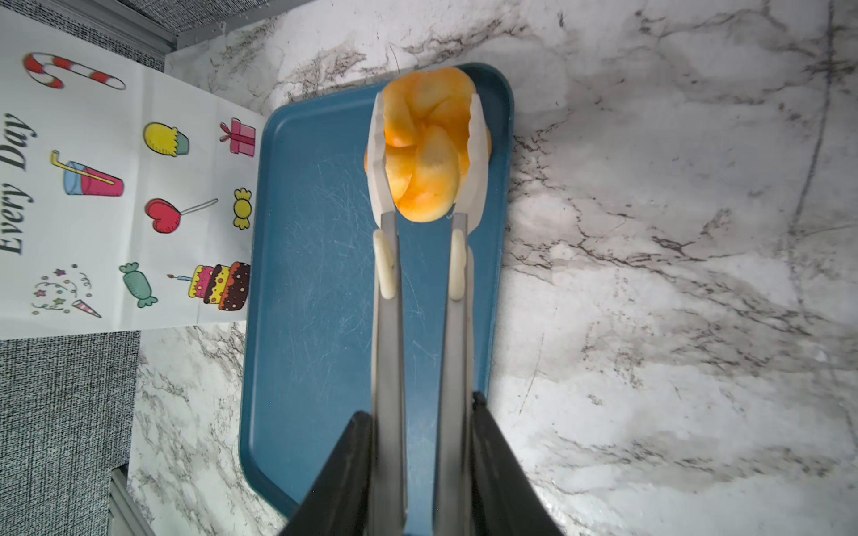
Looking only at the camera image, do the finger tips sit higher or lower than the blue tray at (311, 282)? Lower
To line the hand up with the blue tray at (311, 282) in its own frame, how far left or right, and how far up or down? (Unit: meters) Left 0.106 meters, down 0.060 meters
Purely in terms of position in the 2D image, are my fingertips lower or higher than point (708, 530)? Higher
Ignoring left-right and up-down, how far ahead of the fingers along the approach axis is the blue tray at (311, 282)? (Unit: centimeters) 19.0 centimeters
